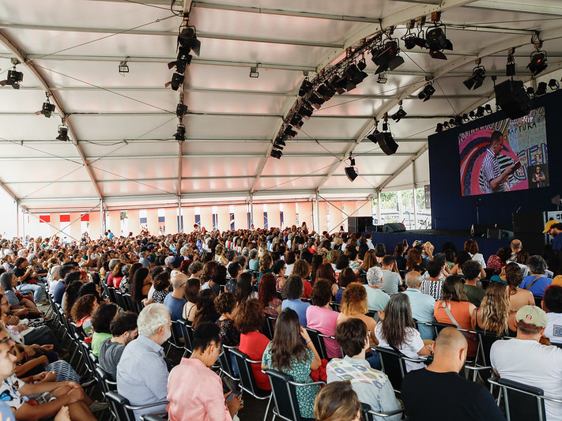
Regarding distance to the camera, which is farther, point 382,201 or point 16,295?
point 382,201

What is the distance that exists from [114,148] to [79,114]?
2.33 m

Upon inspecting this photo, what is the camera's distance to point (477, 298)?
3991 mm

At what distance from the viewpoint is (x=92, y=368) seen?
3.20 m

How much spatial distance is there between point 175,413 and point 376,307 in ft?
8.10

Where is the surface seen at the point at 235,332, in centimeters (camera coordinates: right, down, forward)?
(-39, 106, 333)

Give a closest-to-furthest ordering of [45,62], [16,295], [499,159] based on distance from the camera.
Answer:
[16,295] → [45,62] → [499,159]

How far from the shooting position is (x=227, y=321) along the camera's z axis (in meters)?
3.35

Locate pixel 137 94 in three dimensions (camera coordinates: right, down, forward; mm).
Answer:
(-4234, -3442, 11434)

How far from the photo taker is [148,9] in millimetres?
7299

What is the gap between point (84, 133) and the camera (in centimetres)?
1348

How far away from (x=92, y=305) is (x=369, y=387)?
2861 mm

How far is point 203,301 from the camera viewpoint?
140 inches

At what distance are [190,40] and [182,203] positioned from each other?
14.6 meters

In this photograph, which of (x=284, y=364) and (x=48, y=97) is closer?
(x=284, y=364)

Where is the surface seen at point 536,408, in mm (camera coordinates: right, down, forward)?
(1465, 1138, 2195)

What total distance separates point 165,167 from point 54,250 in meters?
5.80

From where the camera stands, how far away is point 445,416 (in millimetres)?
1809

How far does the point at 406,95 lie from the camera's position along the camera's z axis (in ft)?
40.7

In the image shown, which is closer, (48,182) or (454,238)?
(454,238)

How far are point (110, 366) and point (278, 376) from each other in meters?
1.36

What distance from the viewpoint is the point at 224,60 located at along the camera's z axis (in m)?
9.85

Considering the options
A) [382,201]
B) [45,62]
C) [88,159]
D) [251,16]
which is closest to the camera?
[251,16]
